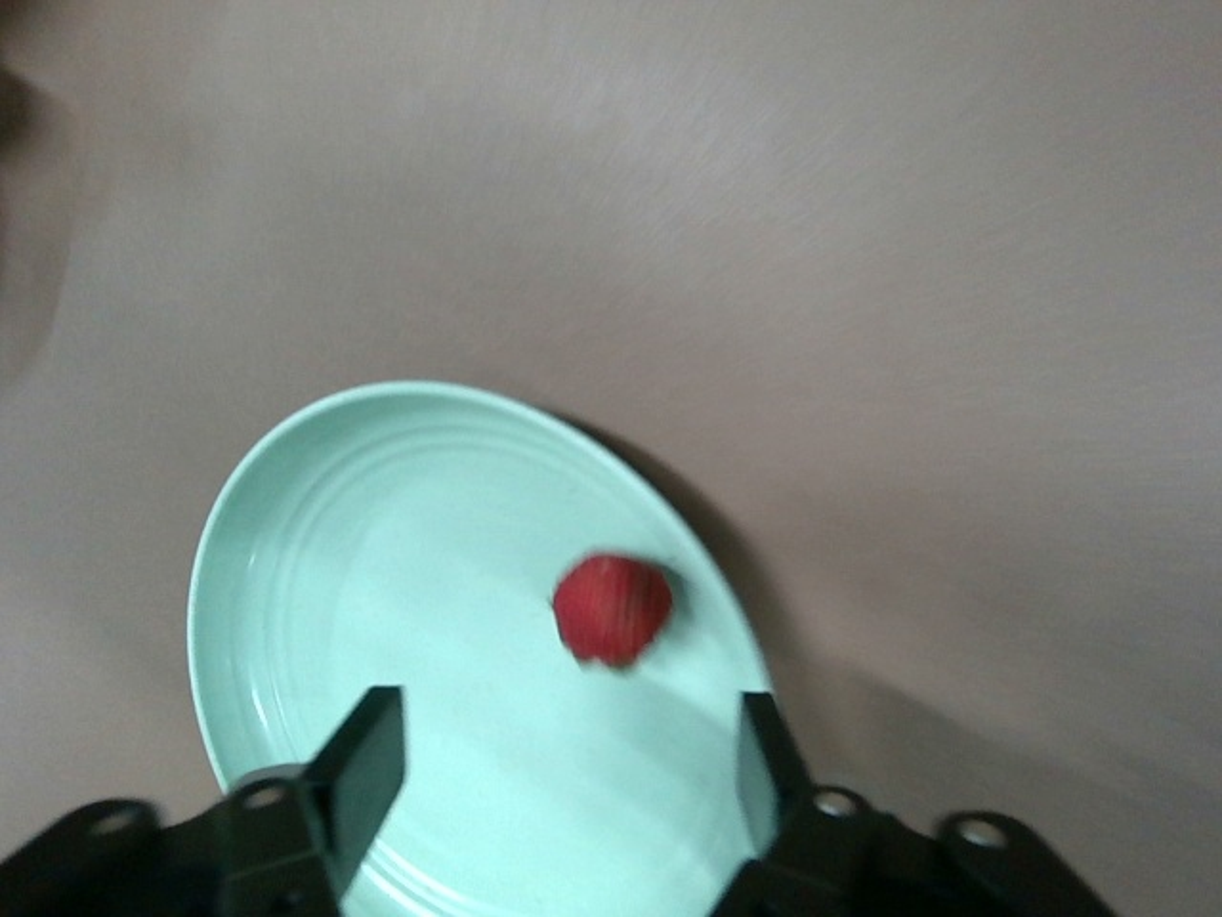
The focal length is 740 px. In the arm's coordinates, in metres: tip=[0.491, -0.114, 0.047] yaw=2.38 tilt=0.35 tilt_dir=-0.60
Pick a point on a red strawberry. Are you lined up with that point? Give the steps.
Red strawberry: at (613, 600)
Going straight down, the gripper lands at: (641, 659)
Gap right in the picture ≈ 0.000 m
Gap up in the picture ≈ 0.023 m
Picture right, in the arm's axes = (cos(yaw), sin(yaw)) = (cos(2.38), sin(2.38)) = (-0.724, 0.690)
Picture up, in the arm's axes = (-sin(yaw), cos(yaw)) = (-0.690, -0.724)
Move = gap right × picture right + gap up × picture up = 0.000 × (-0.724, 0.690) + 0.023 × (-0.690, -0.724) = (-0.016, -0.017) m
Target = tip + move = (0.491, -0.114) + (-0.016, -0.017) = (0.475, -0.131) m
Length of the move = √((-0.016)² + (-0.017)²) = 0.023 m
Lined up (within 0.02 m)? 0.023 ≥ 0.02, so no
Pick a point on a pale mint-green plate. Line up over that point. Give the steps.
Pale mint-green plate: at (392, 539)
Going straight down, the gripper lands at: (641, 659)
Gap right in the picture ≈ -0.084 m
Gap up in the picture ≈ 0.029 m
Picture right, in the arm's axes = (cos(yaw), sin(yaw)) = (cos(2.38), sin(2.38)) = (-0.724, 0.690)
Picture up, in the arm's axes = (-sin(yaw), cos(yaw)) = (-0.690, -0.724)
Move = gap right × picture right + gap up × picture up = -0.084 × (-0.724, 0.690) + 0.029 × (-0.690, -0.724) = (0.041, -0.079) m
Target = tip + move = (0.491, -0.114) + (0.041, -0.079) = (0.532, -0.193) m
Length of the move = √(0.041² + (-0.079)²) = 0.089 m
Lined up to begin with (within 0.02 m)? 0.089 ≥ 0.02, so no
